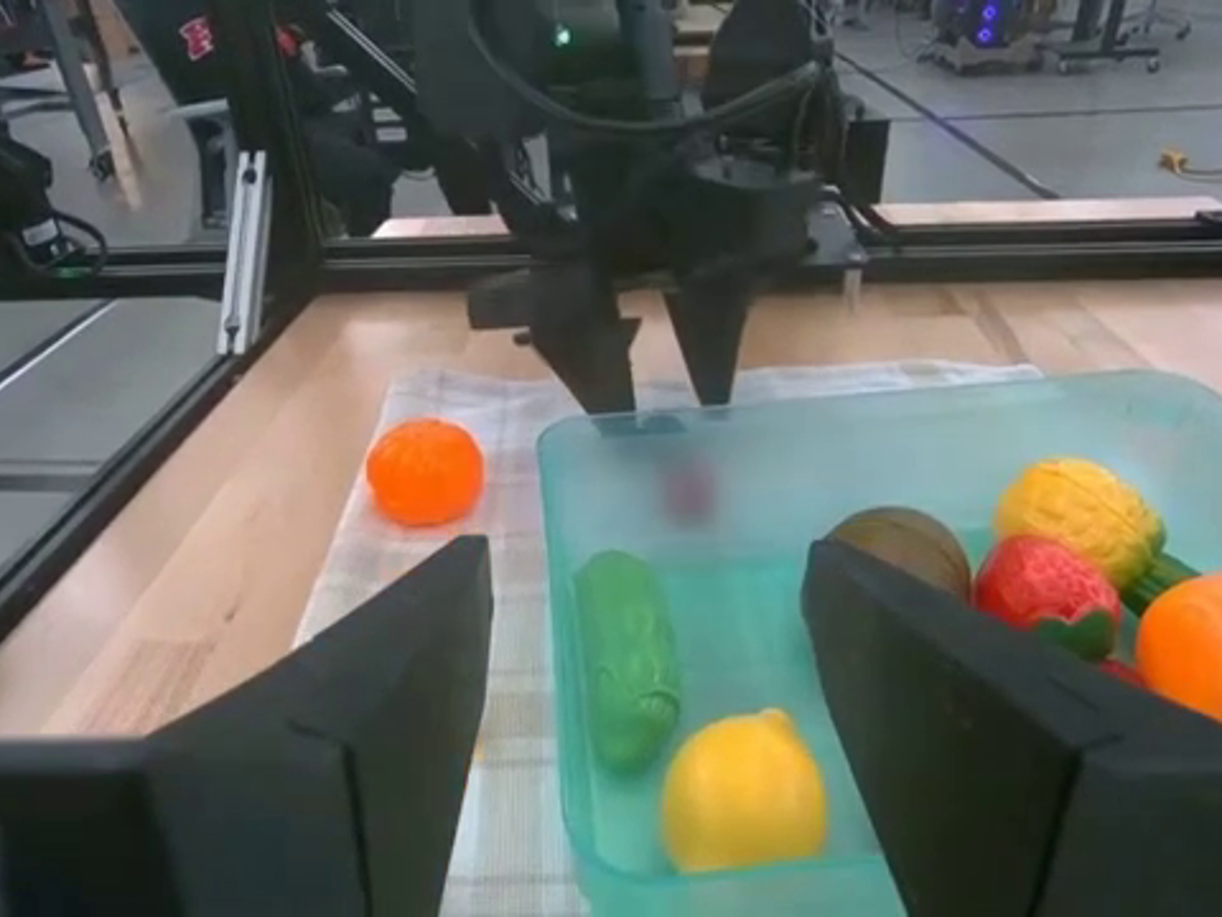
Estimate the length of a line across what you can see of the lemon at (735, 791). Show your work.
Real size ≈ 4.1 cm
Opposite edges: (662, 803), (818, 779)
Size in pixels = √((818 - 662)² + (803 - 779)²) = 158 px
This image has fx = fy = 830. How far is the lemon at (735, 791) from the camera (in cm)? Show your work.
Distance from the camera = focal length · real size / size in pixels = 830 · 4.1 / 158 = 21.5 cm
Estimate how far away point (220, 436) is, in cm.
46.8
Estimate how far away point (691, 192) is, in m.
0.353
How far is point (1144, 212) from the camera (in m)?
0.660
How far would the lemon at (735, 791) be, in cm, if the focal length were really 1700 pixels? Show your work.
Distance from the camera = focal length · real size / size in pixels = 1700 · 4.1 / 158 = 44.1 cm
